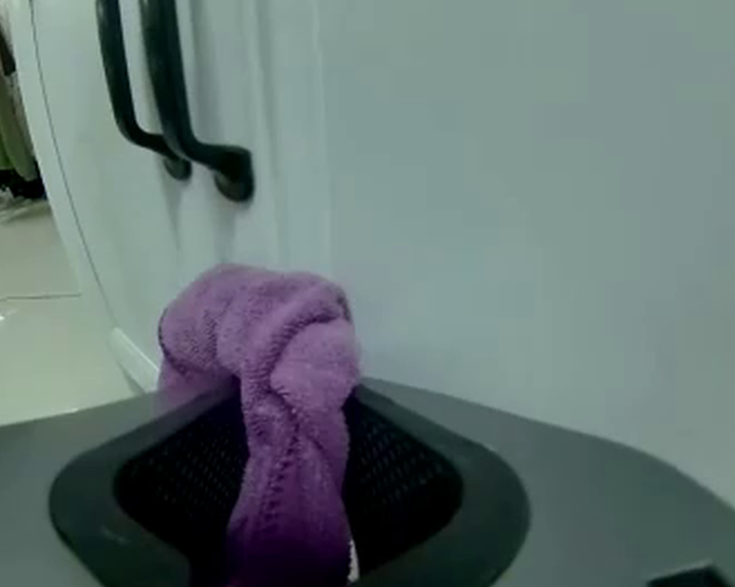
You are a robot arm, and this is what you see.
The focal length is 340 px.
What's the range from the camera to the spot at pixel <345, 255>? Tell me briefly.
Answer:
About 3.7 inches.
Is the camera more than 2 inches away from the spot at pixel <535, 340>? Write 1 for yes and 0 for no.
Answer:
1
How far from the camera would you say the spot at pixel <503, 320> is? Answer in a sentence.
Answer:
The camera is 3.3 inches from the spot at pixel <503, 320>.
Does the spot at pixel <452, 117> sit beyond the 1 inch mark from the camera? Write 1 for yes and 0 for no.
Answer:
1
Estimate the camera's range to the spot at pixel <74, 65>. Answer in a sentence.
Answer:
The spot at pixel <74, 65> sits about 4.8 inches away.
